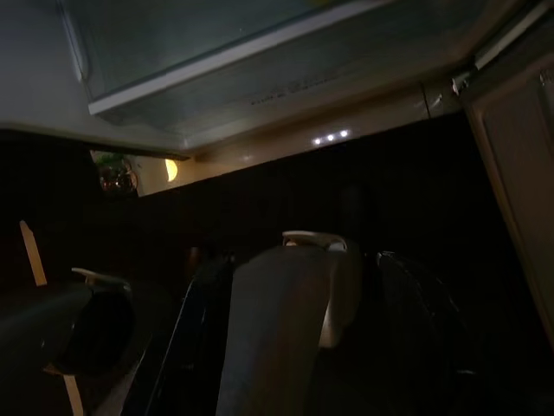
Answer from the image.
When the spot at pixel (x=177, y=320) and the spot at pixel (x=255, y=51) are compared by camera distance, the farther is the spot at pixel (x=255, y=51).
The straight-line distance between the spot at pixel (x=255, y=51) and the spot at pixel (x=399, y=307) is 12.7 inches.
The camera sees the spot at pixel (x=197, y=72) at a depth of 14.4 inches.
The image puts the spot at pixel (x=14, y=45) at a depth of 12.5 inches.
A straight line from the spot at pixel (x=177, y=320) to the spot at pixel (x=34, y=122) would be 13.2 inches long.
